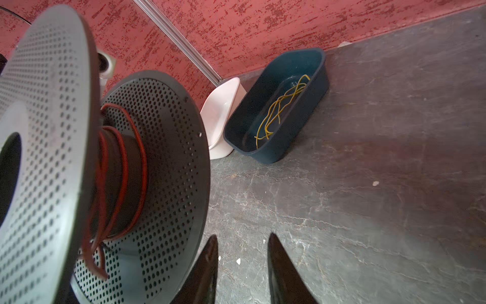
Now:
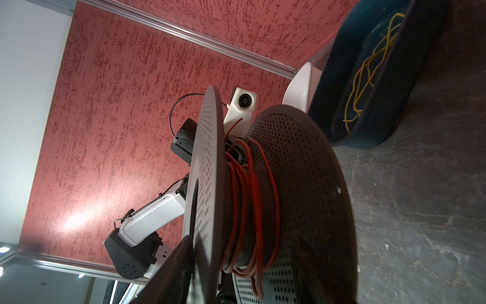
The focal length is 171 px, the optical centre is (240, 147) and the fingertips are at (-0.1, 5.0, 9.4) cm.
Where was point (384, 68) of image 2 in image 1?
[291, 108]
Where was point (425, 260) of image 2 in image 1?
[286, 250]
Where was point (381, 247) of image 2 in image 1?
[260, 242]
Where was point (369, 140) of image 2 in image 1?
[268, 157]
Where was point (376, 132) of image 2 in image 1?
[274, 153]
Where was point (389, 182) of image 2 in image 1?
[275, 192]
